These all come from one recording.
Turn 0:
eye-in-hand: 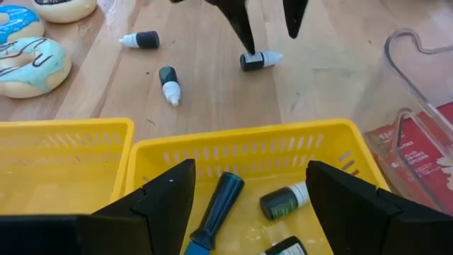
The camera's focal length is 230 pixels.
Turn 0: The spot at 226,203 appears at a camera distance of 7 inches.
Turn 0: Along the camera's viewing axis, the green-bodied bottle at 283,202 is 6 inches out.
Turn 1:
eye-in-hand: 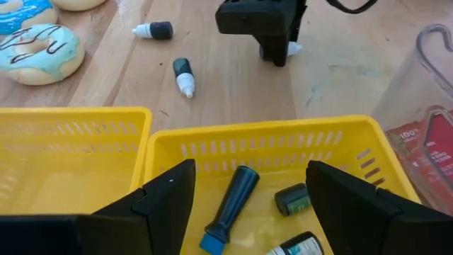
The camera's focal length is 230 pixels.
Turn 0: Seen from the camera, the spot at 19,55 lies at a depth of 10 inches.
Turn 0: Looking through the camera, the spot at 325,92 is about 10 inches away.
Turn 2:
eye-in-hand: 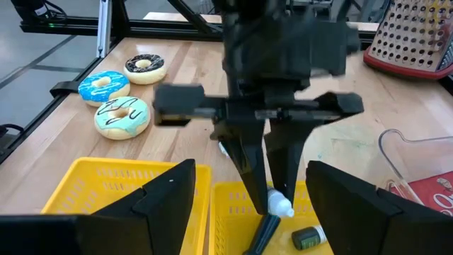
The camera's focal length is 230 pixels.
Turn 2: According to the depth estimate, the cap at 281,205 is 7 inches from the camera.
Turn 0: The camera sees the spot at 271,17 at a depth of 13 inches.
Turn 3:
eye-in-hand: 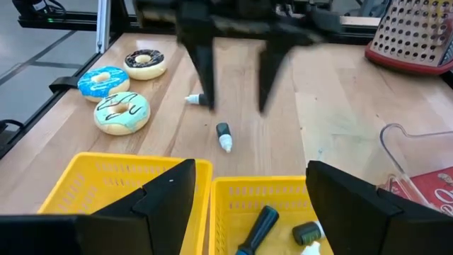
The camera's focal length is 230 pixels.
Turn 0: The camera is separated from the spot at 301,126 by 6 inches.
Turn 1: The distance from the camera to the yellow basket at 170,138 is 6 inches.
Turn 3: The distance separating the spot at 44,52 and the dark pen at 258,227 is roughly 110 inches.
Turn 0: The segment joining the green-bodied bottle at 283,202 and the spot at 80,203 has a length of 6 inches.
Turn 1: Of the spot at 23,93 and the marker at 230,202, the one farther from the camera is the spot at 23,93.
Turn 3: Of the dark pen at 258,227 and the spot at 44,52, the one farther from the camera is the spot at 44,52.
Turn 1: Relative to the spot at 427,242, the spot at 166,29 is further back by 9 inches.
